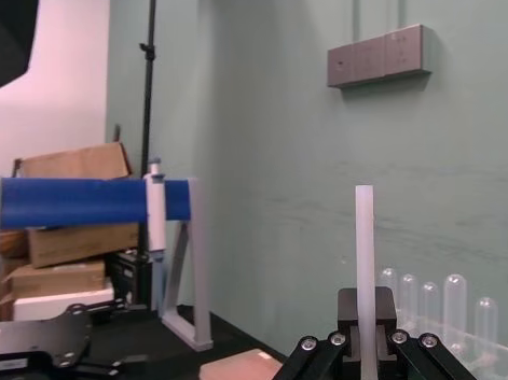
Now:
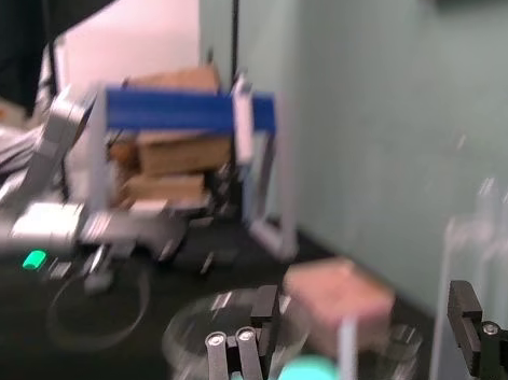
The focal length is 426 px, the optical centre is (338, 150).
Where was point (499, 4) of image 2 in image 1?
[397, 96]
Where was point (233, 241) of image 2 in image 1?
[141, 338]
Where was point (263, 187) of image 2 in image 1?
[175, 276]
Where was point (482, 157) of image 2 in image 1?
[391, 234]
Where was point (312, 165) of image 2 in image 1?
[227, 246]
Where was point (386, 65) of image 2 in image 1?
[299, 147]
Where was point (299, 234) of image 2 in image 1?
[213, 322]
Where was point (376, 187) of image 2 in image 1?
[293, 267]
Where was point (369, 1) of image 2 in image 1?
[281, 87]
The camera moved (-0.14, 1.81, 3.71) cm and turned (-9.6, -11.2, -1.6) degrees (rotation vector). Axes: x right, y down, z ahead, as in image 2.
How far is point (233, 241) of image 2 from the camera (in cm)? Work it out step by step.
In image 1: (141, 338)
Lens distortion: small
Without the rotation = (141, 338) rotated by (9.6, 11.2, 1.6) degrees = (239, 245)
Disparity in x = 239 - 233 = 6 px, too small to triangulate
Depth ≈ 74.6 cm
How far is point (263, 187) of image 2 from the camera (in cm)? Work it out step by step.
In image 1: (175, 276)
Lens distortion: small
Without the rotation = (175, 276) rotated by (9.6, 11.2, 1.6) degrees = (266, 194)
Disparity in y = 194 - 187 = 7 px, too small to triangulate
Depth ≈ 79.5 cm
